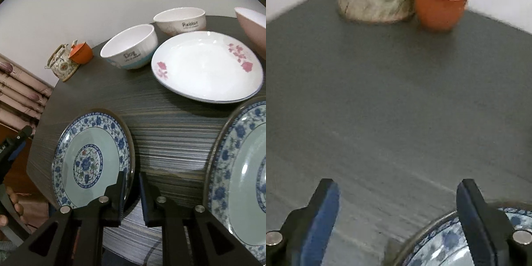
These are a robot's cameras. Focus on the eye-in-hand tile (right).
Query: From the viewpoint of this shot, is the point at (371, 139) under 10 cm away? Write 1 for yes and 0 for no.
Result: 0
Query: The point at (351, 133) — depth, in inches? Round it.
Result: 10 in
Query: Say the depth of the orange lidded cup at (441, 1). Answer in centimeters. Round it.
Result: 34 cm
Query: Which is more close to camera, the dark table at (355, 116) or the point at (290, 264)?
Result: the point at (290, 264)
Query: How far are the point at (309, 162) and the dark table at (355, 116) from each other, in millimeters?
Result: 69 mm
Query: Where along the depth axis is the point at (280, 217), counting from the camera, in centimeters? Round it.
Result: 20 cm
